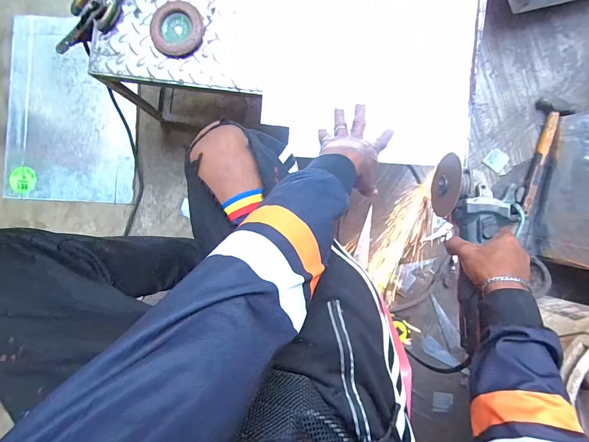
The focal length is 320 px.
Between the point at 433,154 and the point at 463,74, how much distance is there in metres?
0.139

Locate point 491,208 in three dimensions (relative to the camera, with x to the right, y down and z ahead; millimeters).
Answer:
(281, -18, 466)

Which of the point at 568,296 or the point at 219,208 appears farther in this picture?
the point at 568,296

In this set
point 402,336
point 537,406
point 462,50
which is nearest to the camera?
point 537,406

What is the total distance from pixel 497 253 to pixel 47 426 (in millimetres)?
468

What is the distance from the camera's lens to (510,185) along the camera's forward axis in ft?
2.709

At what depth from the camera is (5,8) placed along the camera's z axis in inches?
33.30

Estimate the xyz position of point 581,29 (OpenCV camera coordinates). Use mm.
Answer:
(739, -496, 834)

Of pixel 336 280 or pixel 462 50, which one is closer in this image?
pixel 336 280

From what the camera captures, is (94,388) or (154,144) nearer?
(94,388)

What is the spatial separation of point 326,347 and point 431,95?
18.34 inches

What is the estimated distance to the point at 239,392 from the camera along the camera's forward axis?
17.6cm

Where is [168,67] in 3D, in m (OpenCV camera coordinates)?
(-0.223, -0.272, 0.557)

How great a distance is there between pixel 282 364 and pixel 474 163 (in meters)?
0.769

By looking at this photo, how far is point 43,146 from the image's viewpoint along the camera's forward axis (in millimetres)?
835

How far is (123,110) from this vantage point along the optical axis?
31.95 inches

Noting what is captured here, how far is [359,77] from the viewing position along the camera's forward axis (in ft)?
1.852

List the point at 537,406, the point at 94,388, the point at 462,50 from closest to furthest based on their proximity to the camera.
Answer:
1. the point at 94,388
2. the point at 537,406
3. the point at 462,50

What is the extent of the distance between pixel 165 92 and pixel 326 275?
729 mm

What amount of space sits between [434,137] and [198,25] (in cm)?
45.3

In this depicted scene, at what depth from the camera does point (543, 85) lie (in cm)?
83.5

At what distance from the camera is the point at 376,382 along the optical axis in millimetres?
330

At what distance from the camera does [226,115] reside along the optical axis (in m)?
0.825
